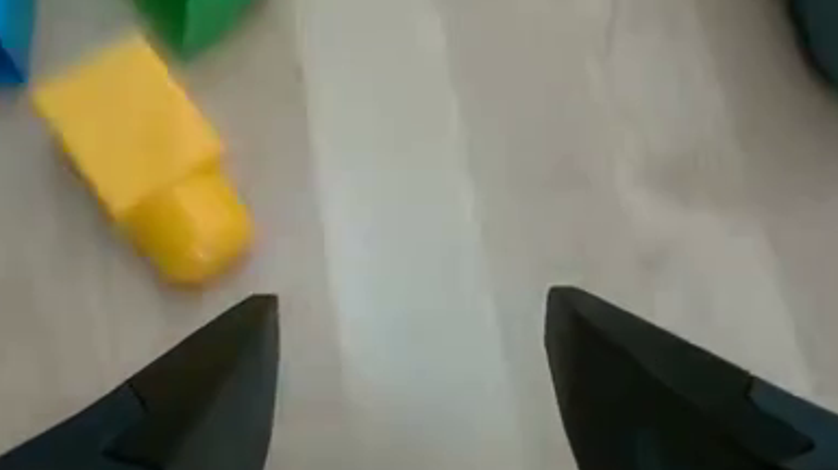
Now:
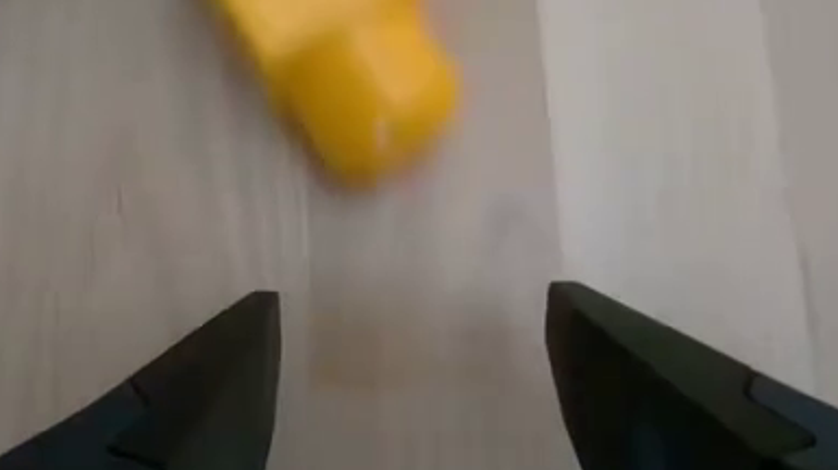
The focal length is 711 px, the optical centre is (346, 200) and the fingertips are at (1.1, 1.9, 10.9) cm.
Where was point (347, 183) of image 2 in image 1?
[182, 295]
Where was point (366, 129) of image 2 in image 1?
[188, 258]
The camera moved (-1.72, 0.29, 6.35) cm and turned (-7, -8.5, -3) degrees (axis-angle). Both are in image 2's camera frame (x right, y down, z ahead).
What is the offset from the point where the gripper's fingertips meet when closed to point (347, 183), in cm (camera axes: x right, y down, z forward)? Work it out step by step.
In image 1: (182, 295)
Lens distortion: small
Without the rotation = (182, 295) rotated by (7, 8.5, 3) degrees = (289, 201)
Disparity in x = 289 - 347 = -58 px
Pixels from centre = 289 - 346 = -57 px
Depth = (focal length * move right - pixels from centre * move ahead) / disparity = (711 * (-1.72) - (-57) * 6.35) / (-58) = (-1222.92 - (-361.95)) / (-58) = -860.97 / (-58) = 14.8 cm
Right of the camera = (x - centre x) * depth / focal length = (347 - 346) * 14.8 / 711 = 0.0 cm
Down from the camera = (y - centre y) * depth / focal length = (183 - 200) * 14.8 / 711 = -0.4 cm
From the fingertips = (right, down, depth) - fingertips = (0.0, -0.4, 14.8) - (1.1, 1.9, 10.9) = (-1.1, -2.3, 3.9) cm
Is that point where the fingertips would close? no
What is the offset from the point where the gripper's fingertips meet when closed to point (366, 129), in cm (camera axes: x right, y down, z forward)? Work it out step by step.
In image 1: (188, 258)
Lens distortion: small
Without the rotation = (188, 258) rotated by (7, 8.5, 3) degrees = (296, 165)
Disparity in x = 296 - 366 = -70 px
Pixels from centre = 296 - 346 = -50 px
Depth = (focal length * move right - pixels from centre * move ahead) / disparity = (711 * (-1.72) - (-50) * 6.35) / (-70) = (-1222.92 - (-317.5)) / (-70) = -905.42 / (-70) = 12.9 cm
Right of the camera = (x - centre x) * depth / focal length = (366 - 346) * 12.9 / 711 = 0.4 cm
Down from the camera = (y - centre y) * depth / focal length = (129 - 200) * 12.9 / 711 = -1.3 cm
From the fingertips = (right, down, depth) - fingertips = (0.4, -1.3, 12.9) - (1.1, 1.9, 10.9) = (-0.7, -3.2, 2.0) cm
Is that point where the fingertips would close? no
